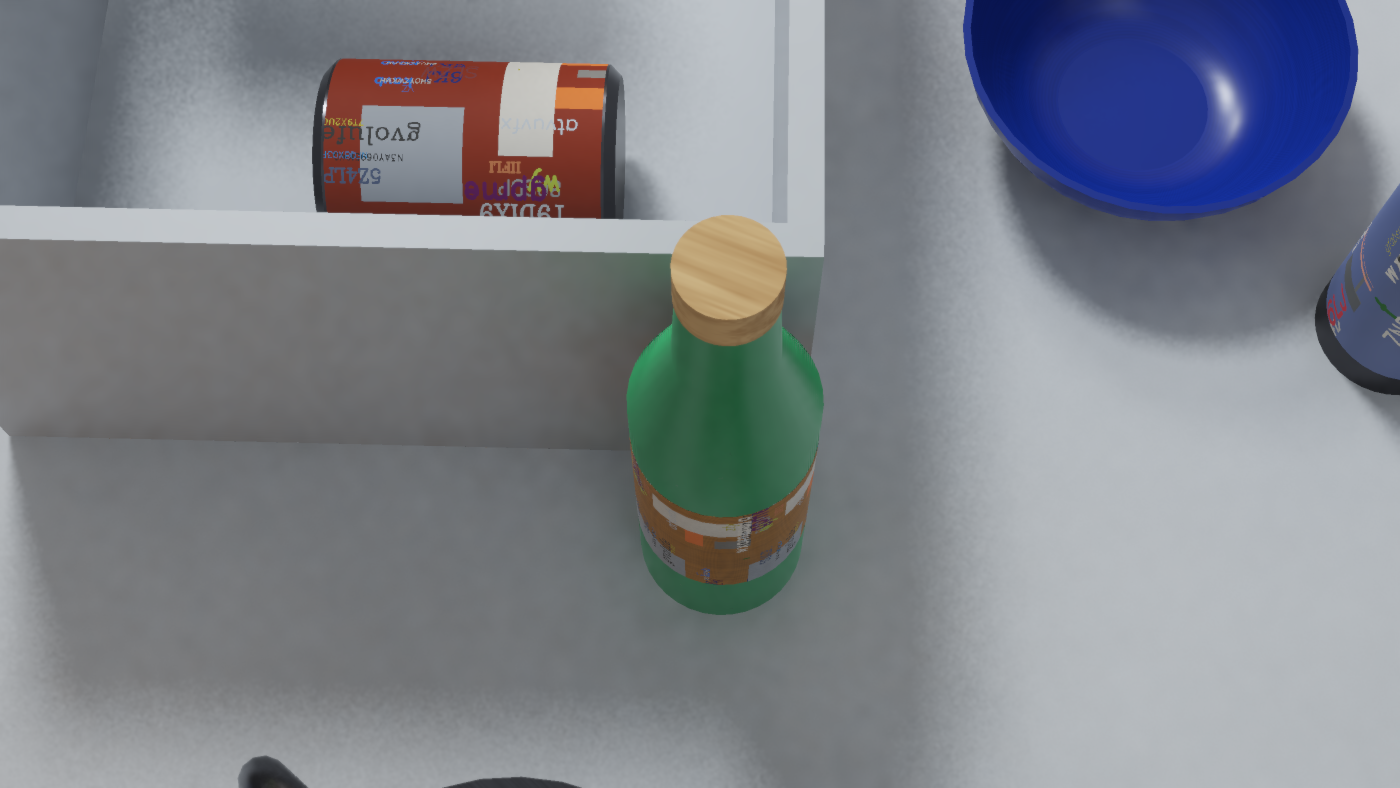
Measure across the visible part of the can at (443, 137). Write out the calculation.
Physical size ≈ 11.2 cm
Edge pixels: (313, 135), (624, 141)
Size in pixels = √((624 − 313)² + (141 − 135)²) = 311 px
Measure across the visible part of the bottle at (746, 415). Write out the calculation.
Physical size ≈ 5.8 cm
Edge pixels: (627, 415), (822, 415)
Size in pixels = 822 − 627 = 195 px
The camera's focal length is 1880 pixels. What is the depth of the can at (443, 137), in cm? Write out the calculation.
Distance from the camera = focal length × physical size / size in pixels = 1880 × 11.2 / 311 = 67.7 cm
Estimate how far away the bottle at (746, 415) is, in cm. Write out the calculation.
Distance from the camera = focal length × physical size / size in pixels = 1880 × 5.8 / 195 = 55.9 cm
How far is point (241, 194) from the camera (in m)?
0.748
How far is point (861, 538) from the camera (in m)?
0.698
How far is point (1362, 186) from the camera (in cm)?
75.2
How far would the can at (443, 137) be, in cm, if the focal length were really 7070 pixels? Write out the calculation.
Distance from the camera = focal length × physical size / size in pixels = 7070 × 11.2 / 311 = 254.6 cm
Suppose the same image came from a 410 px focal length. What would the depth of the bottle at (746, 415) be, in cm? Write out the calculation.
Distance from the camera = focal length × physical size / size in pixels = 410 × 5.8 / 195 = 12.2 cm
